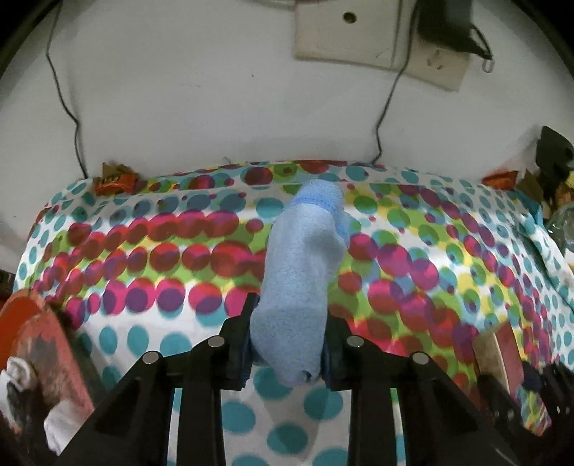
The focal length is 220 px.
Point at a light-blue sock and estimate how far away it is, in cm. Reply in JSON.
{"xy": [307, 245], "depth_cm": 8.5}
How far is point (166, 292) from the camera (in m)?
0.146
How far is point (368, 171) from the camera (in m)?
0.218
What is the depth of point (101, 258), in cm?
15.9
